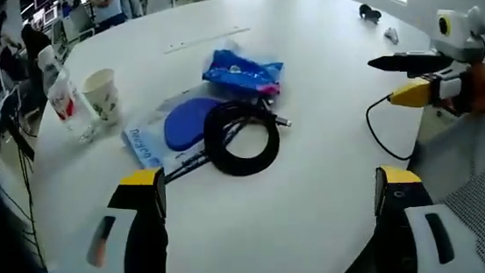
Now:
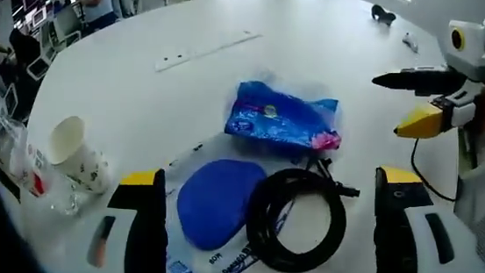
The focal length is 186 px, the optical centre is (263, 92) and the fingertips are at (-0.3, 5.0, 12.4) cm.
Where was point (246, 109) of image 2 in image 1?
[218, 67]
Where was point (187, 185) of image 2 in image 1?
[173, 112]
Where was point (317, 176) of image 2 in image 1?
[259, 108]
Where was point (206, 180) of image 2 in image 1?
[186, 109]
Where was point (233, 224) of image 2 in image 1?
[196, 135]
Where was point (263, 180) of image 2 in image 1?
[215, 107]
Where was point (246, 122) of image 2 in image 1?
[216, 74]
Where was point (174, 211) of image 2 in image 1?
[162, 127]
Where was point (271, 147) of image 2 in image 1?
[234, 92]
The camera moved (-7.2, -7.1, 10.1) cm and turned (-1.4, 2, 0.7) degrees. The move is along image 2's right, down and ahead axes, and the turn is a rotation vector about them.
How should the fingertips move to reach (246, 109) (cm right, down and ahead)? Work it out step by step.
Match in image 1: (218, 67)
Lens distortion: small
With the camera's turn undone = (218, 67) rotated by (1.4, -2, -0.7) degrees = (211, 63)
Parallax in y = 63 − 109 = -46 px
Pixels from centre = 63 − 92 = -29 px
Depth = (focal length × move down − pixels from centre × move ahead) ÷ parallax = (186 × (-7.1) − (-29) × 10.1) ÷ (-46) = (-1320.6 − (-292.9)) ÷ (-46) = -1027.7 ÷ (-46) = 22.3 cm
Right of the camera = (x − centre x) × depth ÷ focal length = (246 − 263) × 22.3 ÷ 186 = -2.0 cm
Down from the camera = (y − centre y) × depth ÷ focal length = (109 − 92) × 22.3 ÷ 186 = 2.0 cm
Offset = (right, down, depth) − fingertips = (-2.0, 2.0, 22.3) − (-0.3, 5.0, 12.4) = (-1.7, -3.0, 9.9) cm
Between the fingers? no
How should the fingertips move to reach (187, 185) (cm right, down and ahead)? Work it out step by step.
Match in image 1: (173, 112)
Lens distortion: too large to triangulate
Depth ≈ 16.4 cm
Right of the camera ≈ -8.0 cm
Down from the camera ≈ 9.7 cm
Offset = (right, down, depth) − fingertips = (-8.0, 9.7, 16.4) − (-0.3, 5.0, 12.4) = (-7.7, 4.7, 4.0) cm
Between the fingers? no
